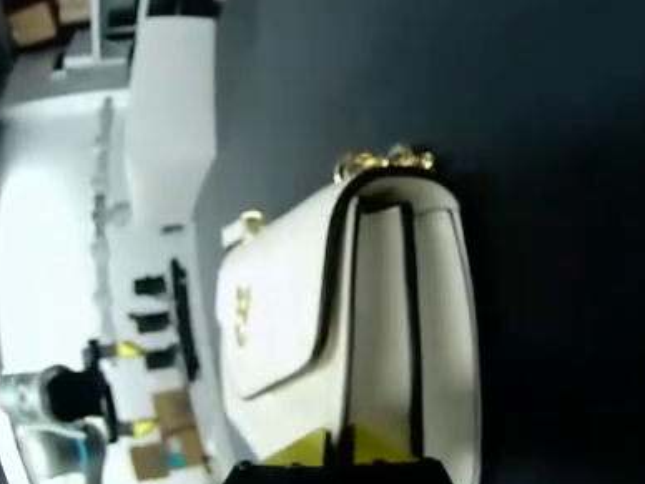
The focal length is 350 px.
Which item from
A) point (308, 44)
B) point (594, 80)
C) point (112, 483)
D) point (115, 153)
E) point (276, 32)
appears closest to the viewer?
point (594, 80)

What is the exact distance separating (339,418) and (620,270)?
95 millimetres

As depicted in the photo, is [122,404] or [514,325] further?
[122,404]

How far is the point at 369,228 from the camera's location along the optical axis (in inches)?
4.85

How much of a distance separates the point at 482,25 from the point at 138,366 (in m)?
2.71

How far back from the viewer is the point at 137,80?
1.541ft

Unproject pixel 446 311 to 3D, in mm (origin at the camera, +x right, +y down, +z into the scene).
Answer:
(44, 24, 118)

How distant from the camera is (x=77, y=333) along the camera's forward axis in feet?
7.31

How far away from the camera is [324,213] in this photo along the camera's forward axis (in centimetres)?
11.4

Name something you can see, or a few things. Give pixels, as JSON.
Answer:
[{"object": "bag", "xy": [353, 313]}]

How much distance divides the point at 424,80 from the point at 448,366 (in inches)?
4.58

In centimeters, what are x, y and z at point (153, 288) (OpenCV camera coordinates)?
(-102.8, 25.4, 196.5)

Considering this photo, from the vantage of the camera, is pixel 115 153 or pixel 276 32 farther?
pixel 115 153

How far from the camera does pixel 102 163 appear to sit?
1.93 m

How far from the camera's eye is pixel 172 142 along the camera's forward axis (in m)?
0.48

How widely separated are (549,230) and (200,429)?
2.70m

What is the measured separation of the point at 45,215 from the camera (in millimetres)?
2319

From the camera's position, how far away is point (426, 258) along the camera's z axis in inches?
4.91
